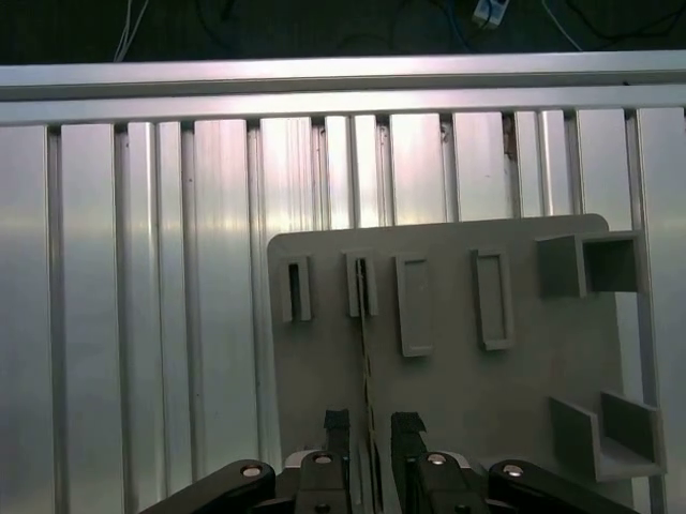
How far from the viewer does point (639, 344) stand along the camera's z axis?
0.261m

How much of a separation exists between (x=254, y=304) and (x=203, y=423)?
76 millimetres

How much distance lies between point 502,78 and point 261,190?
6.57 inches

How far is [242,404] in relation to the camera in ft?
0.823

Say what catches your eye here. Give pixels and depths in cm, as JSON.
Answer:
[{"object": "grey fixture plate", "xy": [482, 397], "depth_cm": 24.8}]

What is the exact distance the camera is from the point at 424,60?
0.859 ft

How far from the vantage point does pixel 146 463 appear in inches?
9.74

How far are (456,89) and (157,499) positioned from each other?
0.306 metres

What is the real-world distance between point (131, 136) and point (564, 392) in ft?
0.989

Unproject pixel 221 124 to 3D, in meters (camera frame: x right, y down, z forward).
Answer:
(-0.073, -0.084, 0.258)

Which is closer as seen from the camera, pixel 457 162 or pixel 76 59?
pixel 457 162

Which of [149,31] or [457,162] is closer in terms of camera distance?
[457,162]

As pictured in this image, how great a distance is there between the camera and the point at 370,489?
23.1 centimetres

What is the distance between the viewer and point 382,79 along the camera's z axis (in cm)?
26.2

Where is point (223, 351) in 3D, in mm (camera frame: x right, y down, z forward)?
(-70, 53, 252)

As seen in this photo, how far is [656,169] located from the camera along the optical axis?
0.876 ft

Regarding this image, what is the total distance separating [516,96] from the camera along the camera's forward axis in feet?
0.867
